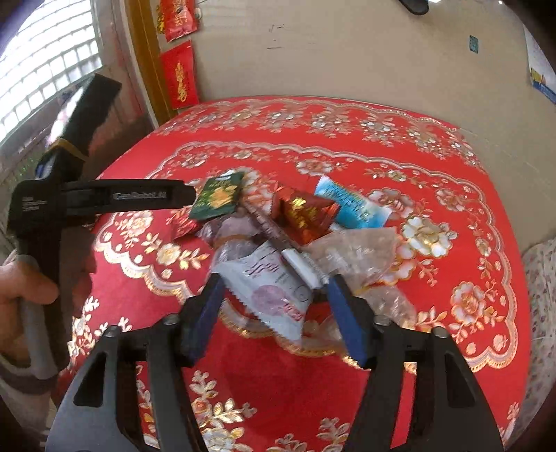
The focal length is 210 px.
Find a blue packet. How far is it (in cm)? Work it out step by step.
Position in the image: (358, 212)
Opposite edges: (340, 225), (357, 192)
Size in the image = √((357 − 340)² + (225 − 192)²) = 37 px
Actual size ≈ 3.7 cm
Depth = focal length × actual size / size in the image = 210 × 3.7 / 37 = 21.0 cm
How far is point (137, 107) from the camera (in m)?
0.60
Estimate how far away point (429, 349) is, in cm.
5.5
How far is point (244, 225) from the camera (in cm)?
17.3
